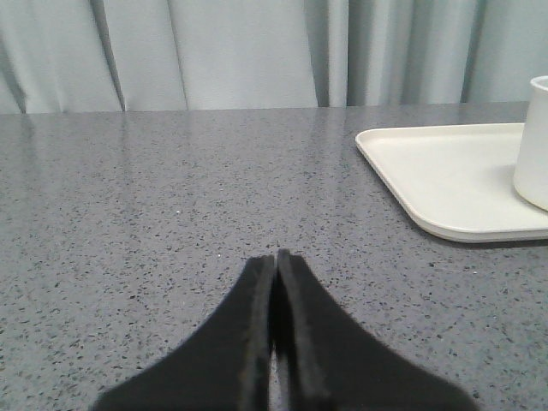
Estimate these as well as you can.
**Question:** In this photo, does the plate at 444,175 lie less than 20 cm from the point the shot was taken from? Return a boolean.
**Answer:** False

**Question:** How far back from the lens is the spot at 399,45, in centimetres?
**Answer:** It's about 61 cm away.

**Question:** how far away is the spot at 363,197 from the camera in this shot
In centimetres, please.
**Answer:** Looks like 34 cm.

